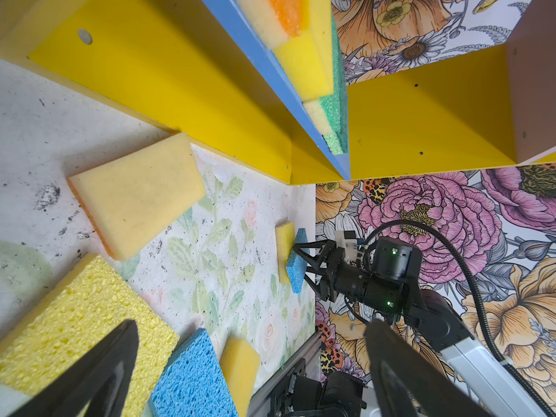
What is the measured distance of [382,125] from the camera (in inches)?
19.84

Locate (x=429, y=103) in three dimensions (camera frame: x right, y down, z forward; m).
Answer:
(0.285, -0.188, 0.475)

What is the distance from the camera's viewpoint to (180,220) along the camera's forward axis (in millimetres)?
256

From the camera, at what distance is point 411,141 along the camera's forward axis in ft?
1.58

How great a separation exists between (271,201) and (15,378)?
1.335 ft

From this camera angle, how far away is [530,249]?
690 mm

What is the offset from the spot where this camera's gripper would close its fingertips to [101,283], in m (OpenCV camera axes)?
(-0.120, 0.004, 0.068)

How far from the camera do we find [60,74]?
0.14m

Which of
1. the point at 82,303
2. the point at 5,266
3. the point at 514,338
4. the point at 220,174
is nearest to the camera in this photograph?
the point at 5,266

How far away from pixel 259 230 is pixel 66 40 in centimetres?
34.4

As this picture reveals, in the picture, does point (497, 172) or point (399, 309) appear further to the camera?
point (497, 172)

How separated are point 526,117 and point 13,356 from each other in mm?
621

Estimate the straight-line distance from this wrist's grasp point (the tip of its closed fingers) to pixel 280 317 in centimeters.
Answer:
45.3

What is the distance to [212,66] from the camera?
0.969 feet

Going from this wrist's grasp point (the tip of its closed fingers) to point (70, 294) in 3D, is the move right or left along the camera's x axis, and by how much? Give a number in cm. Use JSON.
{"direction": "left", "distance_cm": 12.7}

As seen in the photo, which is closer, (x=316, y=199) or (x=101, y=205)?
(x=101, y=205)

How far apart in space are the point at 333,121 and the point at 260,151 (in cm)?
20.6

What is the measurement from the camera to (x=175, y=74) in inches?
9.31

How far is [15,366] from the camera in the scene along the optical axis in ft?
0.39

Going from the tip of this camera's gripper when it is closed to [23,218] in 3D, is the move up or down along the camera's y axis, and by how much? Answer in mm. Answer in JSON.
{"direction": "up", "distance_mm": 42}

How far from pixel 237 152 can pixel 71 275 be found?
0.815 feet

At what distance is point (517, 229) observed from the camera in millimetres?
704

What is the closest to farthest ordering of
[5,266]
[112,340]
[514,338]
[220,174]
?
[112,340]
[5,266]
[220,174]
[514,338]

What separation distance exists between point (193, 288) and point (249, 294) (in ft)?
0.46

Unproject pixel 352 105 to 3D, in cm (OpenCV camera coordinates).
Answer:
(16.1, -21.3, 53.0)

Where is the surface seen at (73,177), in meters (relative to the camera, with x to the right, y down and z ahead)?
(-0.143, -0.020, 0.148)
